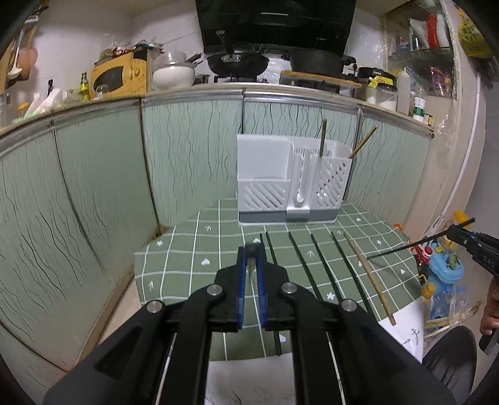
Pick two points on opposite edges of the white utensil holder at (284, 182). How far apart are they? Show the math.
Actual size ≈ 18.9 cm
Edges: (294, 137), (294, 221)
Apparent size = 221 - 137 = 84 px
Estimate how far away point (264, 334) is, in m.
0.215
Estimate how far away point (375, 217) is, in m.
0.467
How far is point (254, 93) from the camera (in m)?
0.612
